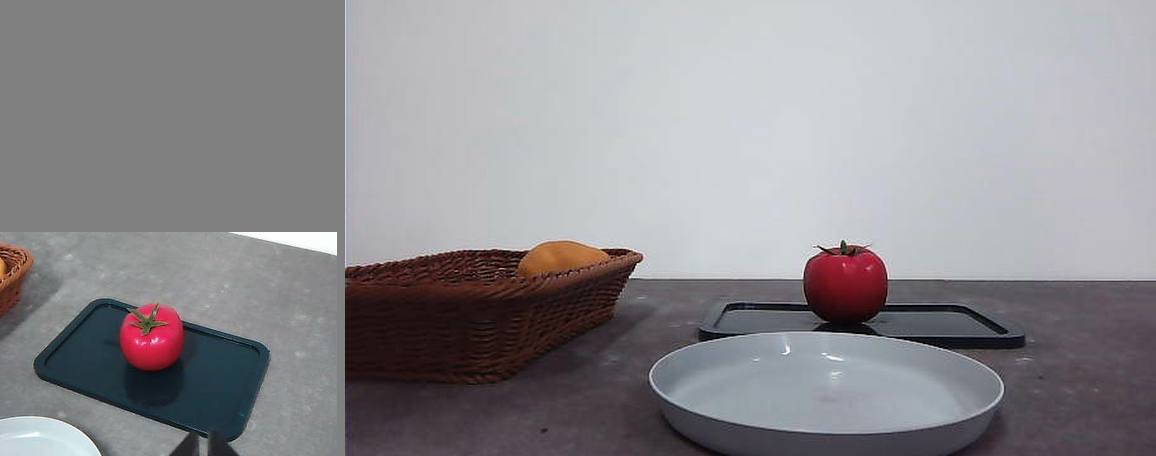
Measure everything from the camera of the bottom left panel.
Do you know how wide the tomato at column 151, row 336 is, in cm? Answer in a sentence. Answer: In reality, the tomato at column 151, row 336 is 7.6 cm wide.
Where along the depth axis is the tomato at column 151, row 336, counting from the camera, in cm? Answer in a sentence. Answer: From the lens, the tomato at column 151, row 336 is about 45.2 cm away.
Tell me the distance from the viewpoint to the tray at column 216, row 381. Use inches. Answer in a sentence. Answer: The tray at column 216, row 381 lies at roughly 19.1 in from the camera.
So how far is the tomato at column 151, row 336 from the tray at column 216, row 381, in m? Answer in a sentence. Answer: The segment joining the tomato at column 151, row 336 and the tray at column 216, row 381 has a length of 0.099 m.
